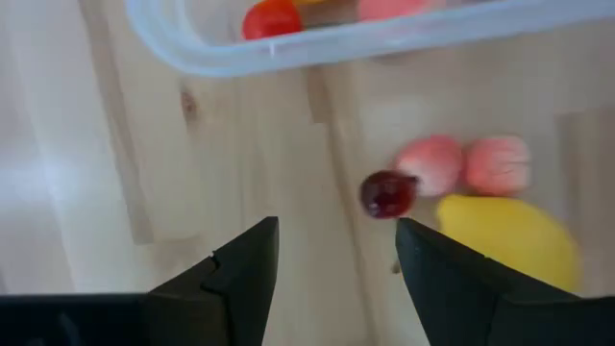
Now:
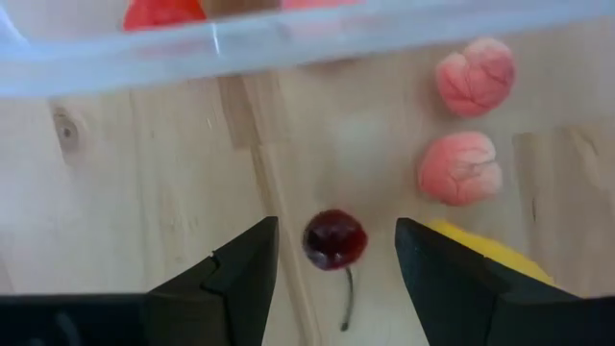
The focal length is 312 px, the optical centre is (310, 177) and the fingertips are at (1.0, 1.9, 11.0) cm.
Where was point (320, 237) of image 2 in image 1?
[373, 192]
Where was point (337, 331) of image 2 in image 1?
[389, 272]
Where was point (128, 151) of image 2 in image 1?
[232, 123]
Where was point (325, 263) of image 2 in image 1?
[377, 212]
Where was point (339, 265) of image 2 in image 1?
[390, 215]
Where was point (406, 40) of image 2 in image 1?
[458, 38]
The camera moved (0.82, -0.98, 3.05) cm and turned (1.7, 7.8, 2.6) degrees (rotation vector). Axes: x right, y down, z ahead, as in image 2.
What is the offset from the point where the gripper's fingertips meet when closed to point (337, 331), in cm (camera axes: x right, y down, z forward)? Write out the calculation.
In image 1: (389, 272)
Lens distortion: small
With the camera's turn undone = (389, 272) rotated by (-1.7, -7.8, -2.6) degrees = (350, 277)
Parallax in y = 277 - 331 = -54 px
Pixels from centre = 277 - 177 = 100 px
Depth = (focal length * move down - pixels from centre * move ahead) / parallax = (312 * (-0.98) - 100 * 3.05) / (-54) = (-305.76 - 305) / (-54) = -610.76 / (-54) = 11.3 cm
Right of the camera = (x - centre x) * depth / focal length = (337 - 310) * 11.3 / 312 = 1.0 cm
Down from the camera = (y - centre y) * depth / focal length = (331 - 177) * 11.3 / 312 = 5.6 cm
From the fingertips = (right, down, depth) - fingertips = (1.0, 5.6, 11.3) - (1.0, 1.9, 11.0) = (0.0, 3.7, 0.3) cm
Between the fingers? no
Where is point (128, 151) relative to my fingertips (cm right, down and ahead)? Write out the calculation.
In image 1: (232, 123)
Lens distortion: small
With the camera's turn undone = (232, 123) rotated by (-1.7, -7.8, -2.6) degrees = (183, 135)
Parallax in x = 183 - 128 = 55 px
Pixels from centre = 183 - 310 = -127 px
Depth = (focal length * move right - pixels from centre * move ahead) / parallax = (312 * 0.82 - (-127) * 3.05) / 55 = (255.84 - (-387.35)) / 55 = 643.19 / 55 = 11.7 cm
Right of the camera = (x - centre x) * depth / focal length = (128 - 310) * 11.7 / 312 = -6.8 cm
Down from the camera = (y - centre y) * depth / focal length = (151 - 177) * 11.7 / 312 = -1.0 cm
From the fingertips = (right, down, depth) - fingertips = (-6.8, -1.0, 11.7) - (1.0, 1.9, 11.0) = (-7.8, -2.9, 0.7) cm
Between the fingers? no
